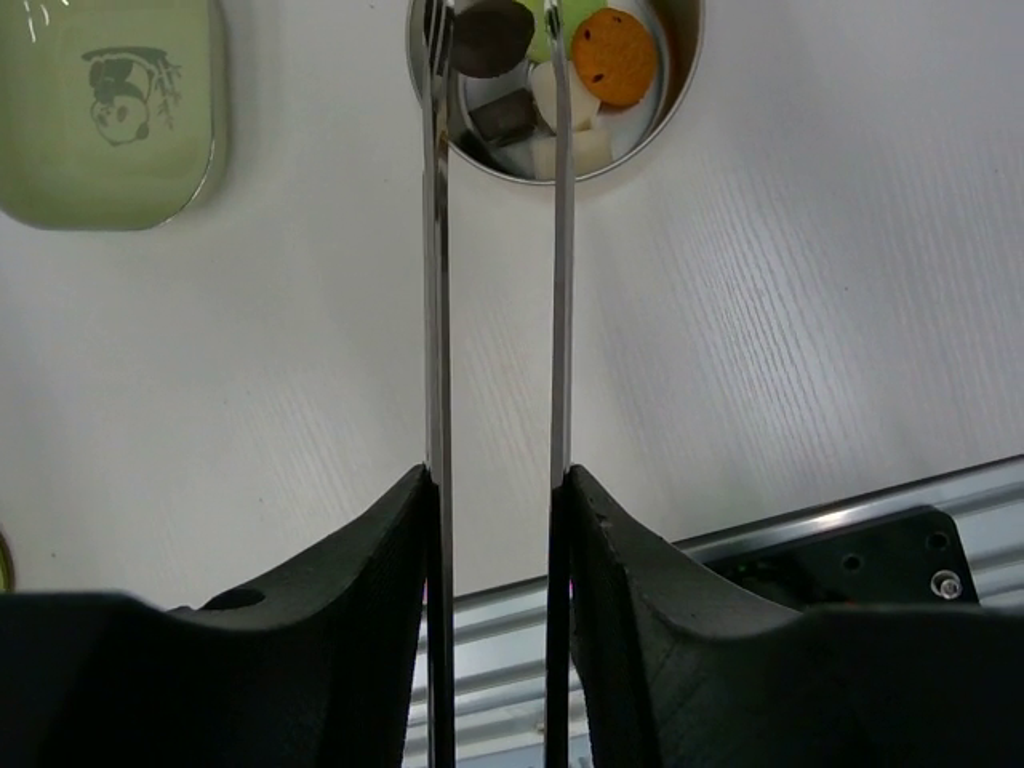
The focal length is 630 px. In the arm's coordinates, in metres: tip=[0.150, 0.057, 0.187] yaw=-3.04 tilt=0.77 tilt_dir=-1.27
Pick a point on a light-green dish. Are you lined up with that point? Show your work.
Light-green dish: pixel (112, 84)
Where the gripper would land if lowered vertically: (564, 387)
Offset right in the image ≈ -0.247 m
Offset up in the image ≈ 0.160 m
Image right, in the arm's axes = (cos(yaw), sin(yaw)) = (cos(-3.04), sin(-3.04)) = (-0.995, -0.101)
Image up, in the arm's axes = (-sin(yaw), cos(yaw)) = (0.101, -0.995)
Move = offset right × image right + offset up × image up = -0.247 × (-0.995, -0.101) + 0.160 × (0.101, -0.995) = (0.262, -0.134) m
Target = tip + move = (0.150, 0.057) + (0.262, -0.134) = (0.412, -0.077) m
Distance to move = √(0.262² + (-0.134)²) = 0.294 m
Lined up (within 0.02 m)? 0.294 ≥ 0.02, so no
